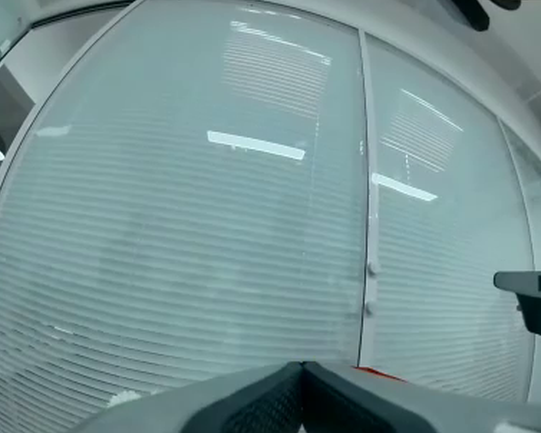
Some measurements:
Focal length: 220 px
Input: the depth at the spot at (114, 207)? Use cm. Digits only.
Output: 46.7
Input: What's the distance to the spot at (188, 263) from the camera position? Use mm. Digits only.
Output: 447
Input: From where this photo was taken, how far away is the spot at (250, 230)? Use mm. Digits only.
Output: 491
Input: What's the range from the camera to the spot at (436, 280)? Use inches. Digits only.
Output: 19.8
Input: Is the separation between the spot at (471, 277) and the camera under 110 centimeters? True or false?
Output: true
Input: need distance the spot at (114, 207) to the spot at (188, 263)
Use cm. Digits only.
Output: 22.8
